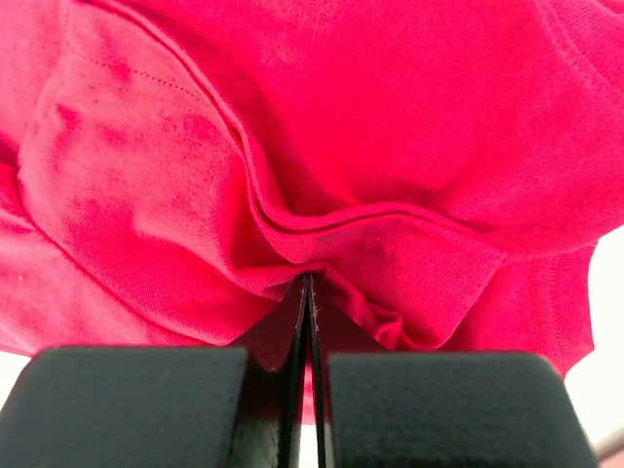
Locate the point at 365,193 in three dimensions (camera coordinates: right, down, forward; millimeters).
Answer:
(18, -14, 131)

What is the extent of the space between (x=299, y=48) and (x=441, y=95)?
0.152 ft

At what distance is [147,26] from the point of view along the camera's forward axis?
11.8 cm

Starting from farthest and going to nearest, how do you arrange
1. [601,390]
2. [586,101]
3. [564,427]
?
[601,390] → [586,101] → [564,427]

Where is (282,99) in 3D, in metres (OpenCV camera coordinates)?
(-0.010, -0.044, 0.125)

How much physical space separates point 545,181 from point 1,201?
0.619 feet

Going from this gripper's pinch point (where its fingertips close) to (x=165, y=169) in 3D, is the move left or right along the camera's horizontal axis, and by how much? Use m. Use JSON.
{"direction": "left", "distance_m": 0.049}

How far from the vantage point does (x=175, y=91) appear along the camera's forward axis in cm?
12.7

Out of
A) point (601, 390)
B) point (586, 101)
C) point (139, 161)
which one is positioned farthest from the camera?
point (601, 390)

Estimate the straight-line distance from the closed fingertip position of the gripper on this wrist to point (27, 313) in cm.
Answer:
11.8

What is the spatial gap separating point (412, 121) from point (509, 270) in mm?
67

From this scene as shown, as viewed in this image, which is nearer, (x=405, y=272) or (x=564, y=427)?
(x=564, y=427)

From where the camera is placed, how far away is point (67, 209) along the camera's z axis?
136 millimetres

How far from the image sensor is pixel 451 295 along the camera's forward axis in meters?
0.128

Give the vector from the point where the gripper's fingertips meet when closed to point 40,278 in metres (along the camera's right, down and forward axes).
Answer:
(-0.107, 0.000, 0.003)

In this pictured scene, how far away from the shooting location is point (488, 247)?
126 mm

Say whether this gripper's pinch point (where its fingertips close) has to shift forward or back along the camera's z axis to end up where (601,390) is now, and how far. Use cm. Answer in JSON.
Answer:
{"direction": "forward", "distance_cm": 3.5}

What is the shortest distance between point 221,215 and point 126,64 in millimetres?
59

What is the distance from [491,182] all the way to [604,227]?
0.125 ft

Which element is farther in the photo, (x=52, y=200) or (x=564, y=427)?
(x=52, y=200)

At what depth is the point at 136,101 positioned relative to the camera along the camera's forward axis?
0.417 ft

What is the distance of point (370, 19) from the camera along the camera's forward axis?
0.370 feet

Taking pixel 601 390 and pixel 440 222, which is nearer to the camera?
pixel 440 222

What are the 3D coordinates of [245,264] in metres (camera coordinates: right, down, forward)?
(-0.025, 0.011, 0.140)

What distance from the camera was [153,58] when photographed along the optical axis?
0.123m

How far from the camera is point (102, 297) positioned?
5.85 inches

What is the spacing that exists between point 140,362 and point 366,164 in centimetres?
10.6
